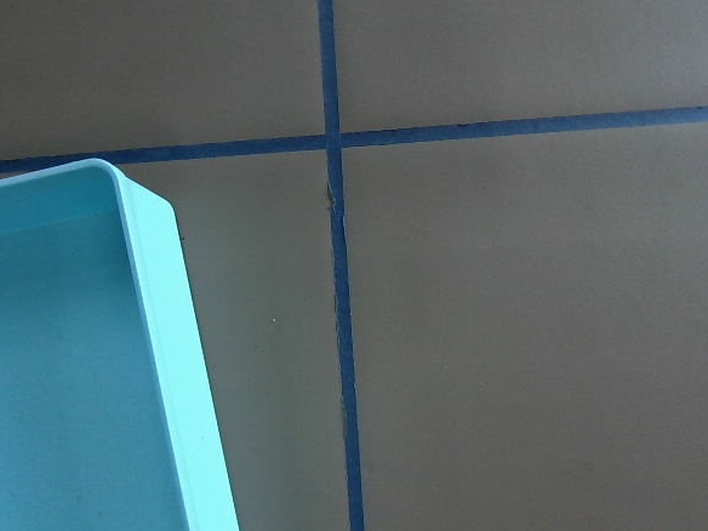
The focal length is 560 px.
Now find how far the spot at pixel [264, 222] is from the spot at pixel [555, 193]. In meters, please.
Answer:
0.201 m
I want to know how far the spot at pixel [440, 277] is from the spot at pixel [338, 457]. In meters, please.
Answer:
0.145 m
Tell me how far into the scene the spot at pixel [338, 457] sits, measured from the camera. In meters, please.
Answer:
0.393 m
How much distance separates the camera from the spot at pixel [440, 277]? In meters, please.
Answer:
0.389 m
